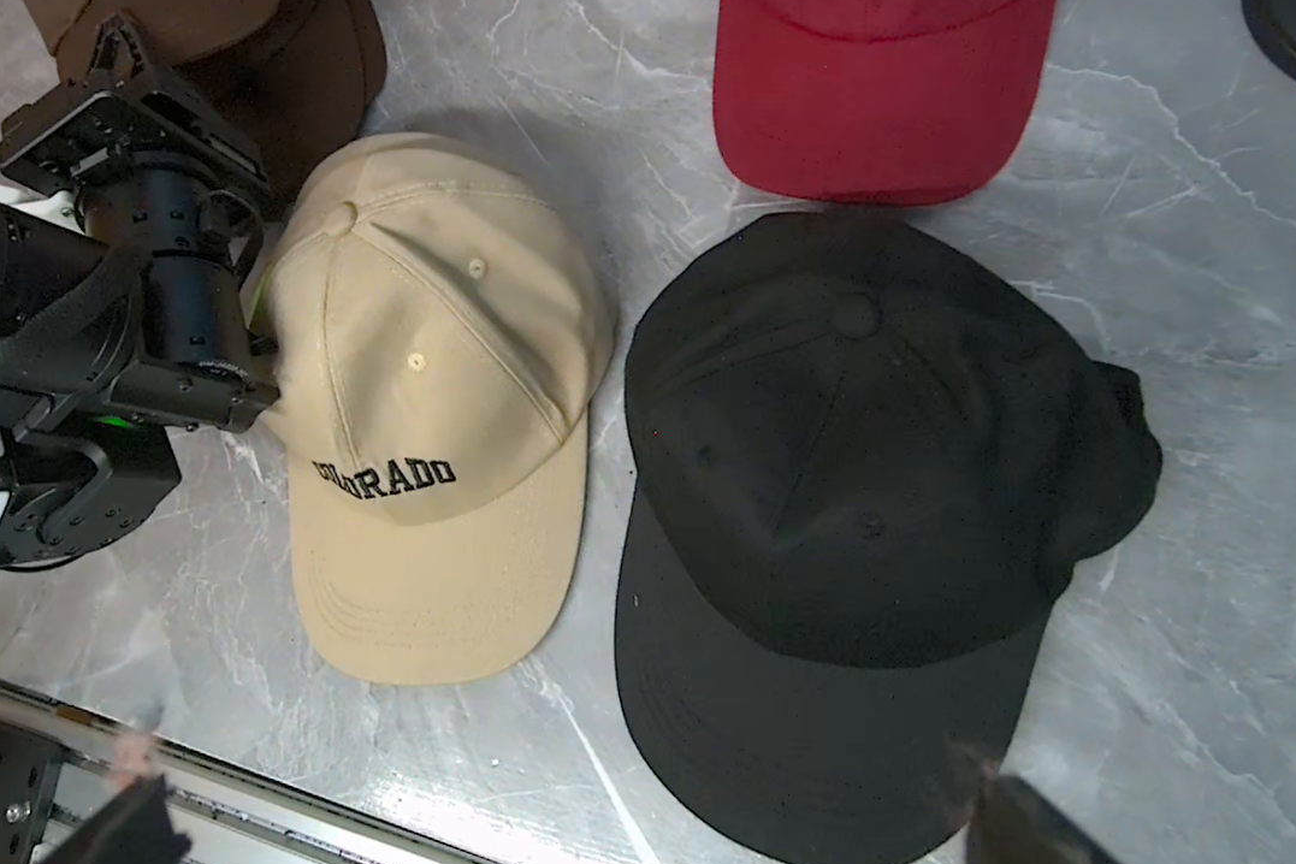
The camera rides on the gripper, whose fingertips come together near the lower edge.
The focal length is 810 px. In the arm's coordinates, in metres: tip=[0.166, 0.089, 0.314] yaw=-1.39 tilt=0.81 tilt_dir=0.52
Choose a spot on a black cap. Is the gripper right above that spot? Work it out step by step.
Black cap: pixel (852, 508)
Where the gripper would land: (791, 681)
Error right in the picture ~ 0.033 m
Error up in the picture ~ 0.057 m
Picture right, in the arm's axes = (cos(yaw), sin(yaw)) = (cos(-1.39), sin(-1.39)) = (0.180, -0.984)
Picture up, in the arm's axes = (-sin(yaw), cos(yaw)) = (0.984, 0.180)
Move = error right * picture right + error up * picture up = 0.033 * (0.180, -0.984) + 0.057 * (0.984, 0.180) = (0.062, -0.022) m
New position = tip + move = (0.166, 0.089) + (0.062, -0.022) = (0.228, 0.067) m
Length of the move = sqrt(0.062**2 + (-0.022)**2) = 0.066 m
Lined up (within 0.02 m)? 0.066 >= 0.02, so no
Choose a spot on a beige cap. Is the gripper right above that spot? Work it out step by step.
Beige cap: pixel (442, 360)
Where the gripper would land: (791, 681)
Error right in the picture ~ -0.138 m
Error up in the picture ~ 0.128 m
Picture right, in the arm's axes = (cos(yaw), sin(yaw)) = (cos(-1.39), sin(-1.39)) = (0.180, -0.984)
Picture up, in the arm's axes = (-sin(yaw), cos(yaw)) = (0.984, 0.180)
Move = error right * picture right + error up * picture up = -0.138 * (0.180, -0.984) + 0.128 * (0.984, 0.180) = (0.101, 0.159) m
New position = tip + move = (0.166, 0.089) + (0.101, 0.159) = (0.267, 0.248) m
Length of the move = sqrt(0.101**2 + 0.159**2) = 0.188 m
Lined up (within 0.02 m)? 0.188 >= 0.02, so no
